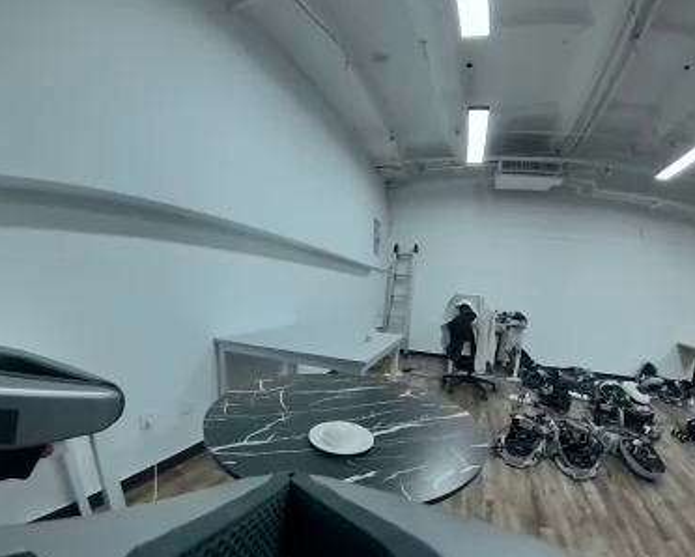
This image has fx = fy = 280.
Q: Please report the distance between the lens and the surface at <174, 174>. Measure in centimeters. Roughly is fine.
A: Approx. 121 centimeters.
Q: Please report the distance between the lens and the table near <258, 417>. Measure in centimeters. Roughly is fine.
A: Approx. 68 centimeters.
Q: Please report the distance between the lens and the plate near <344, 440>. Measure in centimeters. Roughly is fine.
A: Approx. 60 centimeters.
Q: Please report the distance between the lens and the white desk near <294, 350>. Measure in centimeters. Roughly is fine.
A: Approx. 143 centimeters.
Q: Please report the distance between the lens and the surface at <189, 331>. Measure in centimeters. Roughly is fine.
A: Approx. 144 centimeters.
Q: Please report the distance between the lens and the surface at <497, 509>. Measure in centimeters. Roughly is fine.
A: Approx. 115 centimeters.
